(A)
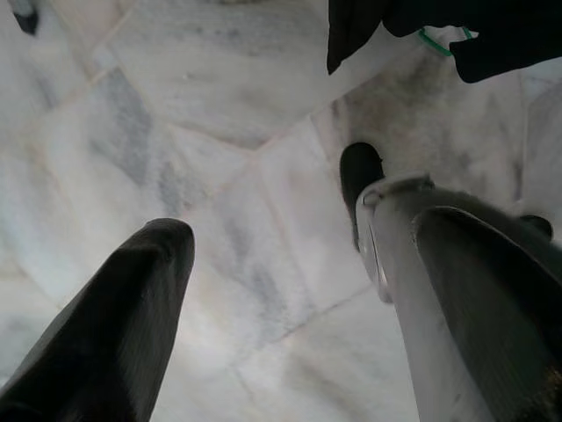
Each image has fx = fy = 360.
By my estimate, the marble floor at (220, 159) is 61 centimetres from the camera.
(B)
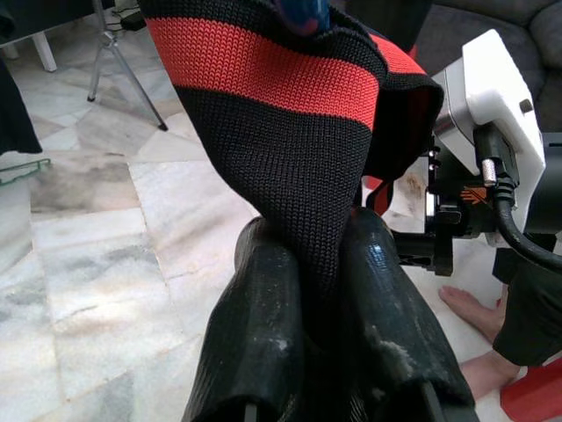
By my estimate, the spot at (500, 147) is 13 centimetres from the camera.
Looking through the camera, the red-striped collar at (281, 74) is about 7 centimetres away.
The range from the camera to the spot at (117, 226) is 107 centimetres.
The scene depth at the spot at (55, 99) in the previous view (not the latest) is 60 centimetres.
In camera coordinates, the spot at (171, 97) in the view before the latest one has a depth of 59 centimetres.
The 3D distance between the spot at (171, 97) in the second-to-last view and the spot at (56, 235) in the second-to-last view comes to 34 centimetres.
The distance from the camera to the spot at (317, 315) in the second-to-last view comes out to 64 centimetres.
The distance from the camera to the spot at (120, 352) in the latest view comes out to 83 centimetres.
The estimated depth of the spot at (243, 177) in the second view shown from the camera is 7 centimetres.
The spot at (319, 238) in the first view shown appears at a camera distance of 62 centimetres.
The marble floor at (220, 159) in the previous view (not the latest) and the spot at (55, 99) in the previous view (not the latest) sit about 30 centimetres from each other.
